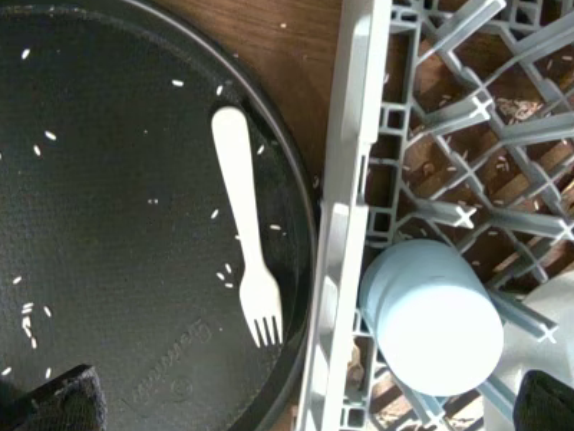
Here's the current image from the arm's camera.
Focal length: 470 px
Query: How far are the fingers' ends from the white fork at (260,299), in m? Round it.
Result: Roughly 0.22 metres.
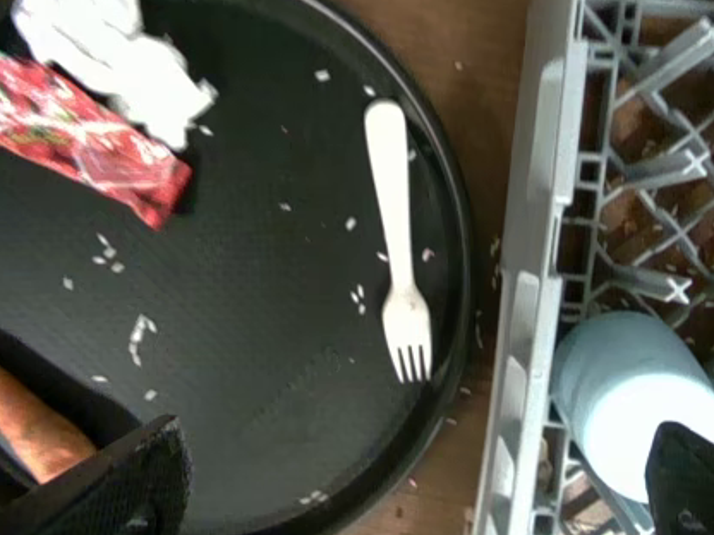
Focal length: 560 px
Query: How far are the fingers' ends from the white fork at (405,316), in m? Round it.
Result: Roughly 0.22 metres.
